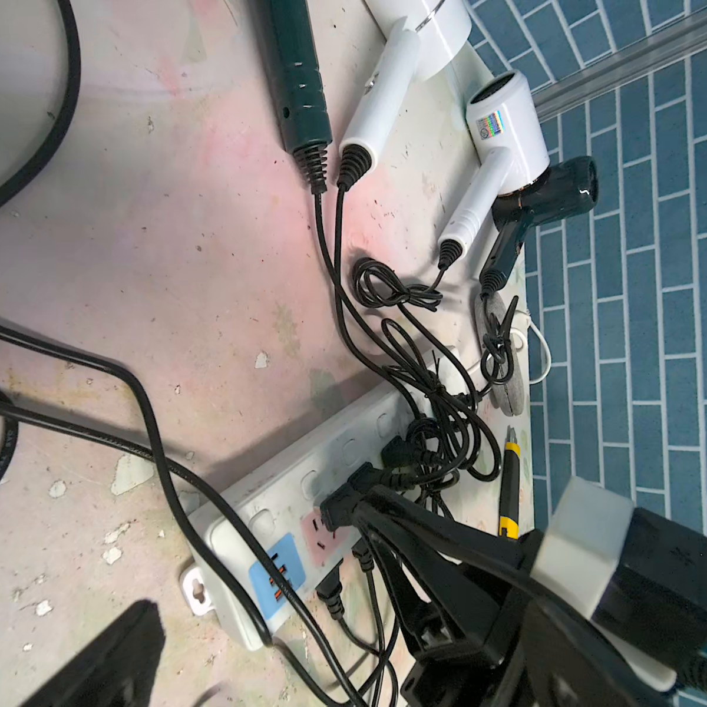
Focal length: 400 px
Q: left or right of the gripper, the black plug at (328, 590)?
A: Left.
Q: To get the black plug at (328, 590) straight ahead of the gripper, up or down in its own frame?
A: Down.
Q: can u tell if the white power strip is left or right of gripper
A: Left.
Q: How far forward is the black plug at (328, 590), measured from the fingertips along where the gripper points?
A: 12.1 centimeters.
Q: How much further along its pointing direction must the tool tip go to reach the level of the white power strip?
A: 11.4 centimeters.
